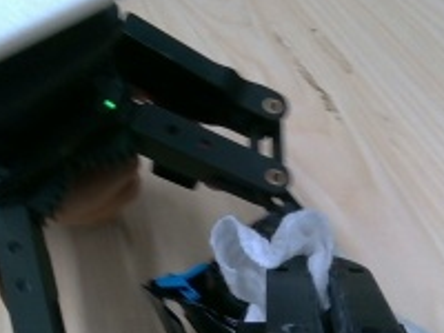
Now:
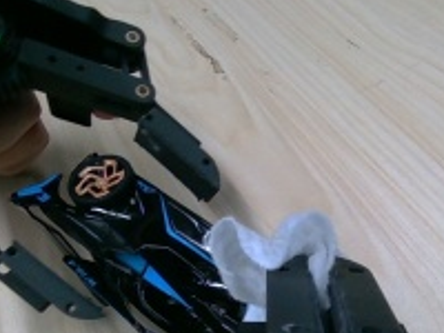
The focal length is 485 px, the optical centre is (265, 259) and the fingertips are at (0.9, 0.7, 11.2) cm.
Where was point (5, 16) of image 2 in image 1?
[123, 75]
